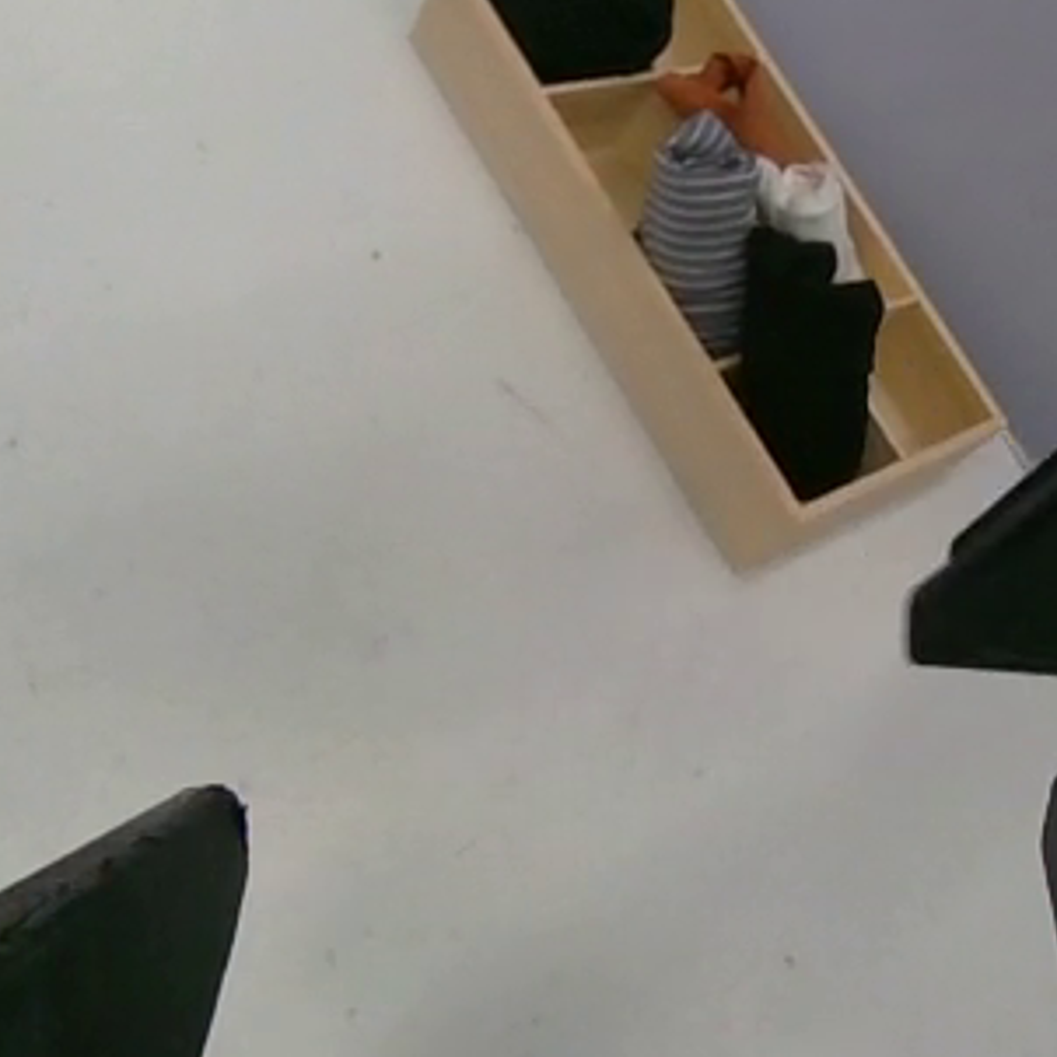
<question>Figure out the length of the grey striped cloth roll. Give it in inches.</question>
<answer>around 3.4 inches</answer>
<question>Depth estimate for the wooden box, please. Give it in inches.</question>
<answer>Close to 23.8 inches.</answer>
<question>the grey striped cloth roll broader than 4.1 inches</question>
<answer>Nope</answer>
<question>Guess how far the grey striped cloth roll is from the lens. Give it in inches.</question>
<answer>Its depth is about 23.1 inches.</answer>
